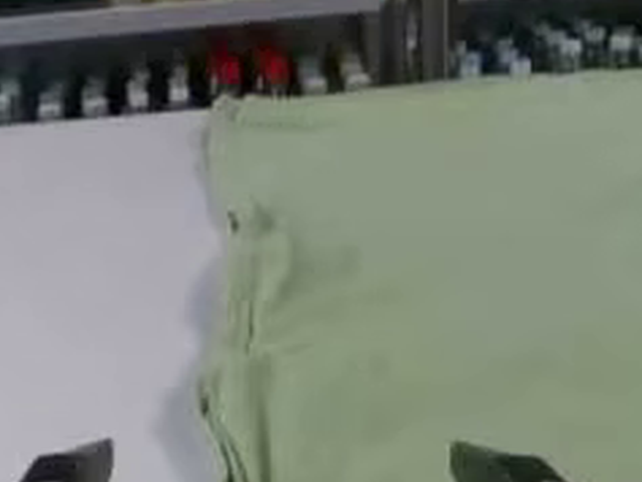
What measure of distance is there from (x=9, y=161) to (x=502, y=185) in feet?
1.017

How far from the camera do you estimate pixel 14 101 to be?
1424 mm

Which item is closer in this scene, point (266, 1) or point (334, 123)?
point (334, 123)

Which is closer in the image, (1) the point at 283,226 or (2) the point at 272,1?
(1) the point at 283,226

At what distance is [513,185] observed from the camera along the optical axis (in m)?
0.510

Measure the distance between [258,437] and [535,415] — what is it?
0.100 metres

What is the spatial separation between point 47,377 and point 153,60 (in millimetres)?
1337

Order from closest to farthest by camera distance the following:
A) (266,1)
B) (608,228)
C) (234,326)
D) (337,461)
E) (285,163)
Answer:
(337,461) → (234,326) → (608,228) → (285,163) → (266,1)

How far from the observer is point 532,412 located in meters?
0.331

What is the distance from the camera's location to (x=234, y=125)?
60.5 cm

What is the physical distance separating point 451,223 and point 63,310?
0.661ft

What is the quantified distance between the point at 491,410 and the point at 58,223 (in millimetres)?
269

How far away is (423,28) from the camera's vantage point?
1.351 meters

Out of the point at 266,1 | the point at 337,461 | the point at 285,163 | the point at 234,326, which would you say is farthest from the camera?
the point at 266,1

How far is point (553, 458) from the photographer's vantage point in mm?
310

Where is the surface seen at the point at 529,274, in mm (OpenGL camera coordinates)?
(94, -16, -422)

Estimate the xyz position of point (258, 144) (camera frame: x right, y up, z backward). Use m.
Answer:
(-0.041, 0.062, -0.576)

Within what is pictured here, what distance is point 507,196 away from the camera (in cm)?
50.0

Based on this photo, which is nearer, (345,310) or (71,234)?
(345,310)

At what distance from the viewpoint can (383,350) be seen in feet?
1.203

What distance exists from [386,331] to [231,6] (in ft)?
3.497

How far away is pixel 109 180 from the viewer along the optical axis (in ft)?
1.763

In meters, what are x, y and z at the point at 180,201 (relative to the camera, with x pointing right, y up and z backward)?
(-0.081, 0.022, -0.507)
